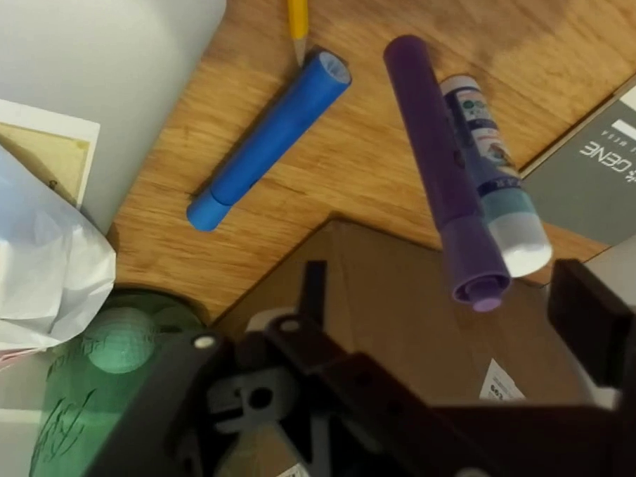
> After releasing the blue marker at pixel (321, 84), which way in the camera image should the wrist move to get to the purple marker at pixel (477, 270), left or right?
right
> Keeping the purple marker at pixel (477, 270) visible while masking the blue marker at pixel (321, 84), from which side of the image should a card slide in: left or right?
left
